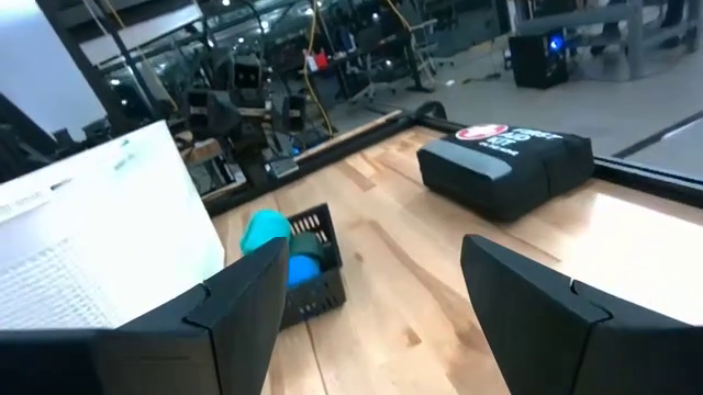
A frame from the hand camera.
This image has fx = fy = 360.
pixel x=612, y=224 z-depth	33.5 centimetres.
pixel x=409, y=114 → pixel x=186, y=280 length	59.8 centimetres.
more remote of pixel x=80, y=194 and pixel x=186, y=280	Pixel x=186, y=280.
